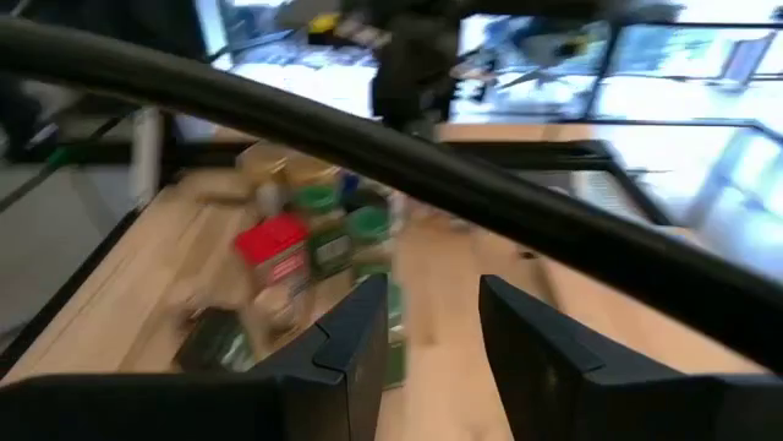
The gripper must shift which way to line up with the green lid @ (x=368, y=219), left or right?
I'm going with left.
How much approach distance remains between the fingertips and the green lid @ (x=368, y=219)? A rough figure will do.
About 27 centimetres, forward only.
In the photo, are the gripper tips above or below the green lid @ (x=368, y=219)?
The gripper tips appear below the green lid @ (x=368, y=219) in the photo.
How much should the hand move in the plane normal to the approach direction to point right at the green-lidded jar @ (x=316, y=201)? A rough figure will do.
Shift 10 centimetres to the left and 7 centimetres down.
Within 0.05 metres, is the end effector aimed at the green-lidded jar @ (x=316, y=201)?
no
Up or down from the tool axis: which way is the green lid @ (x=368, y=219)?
In the gripper's frame, pointing straight at the green lid @ (x=368, y=219) requires the gripper to move down.
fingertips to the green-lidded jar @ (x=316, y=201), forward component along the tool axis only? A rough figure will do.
29 centimetres.
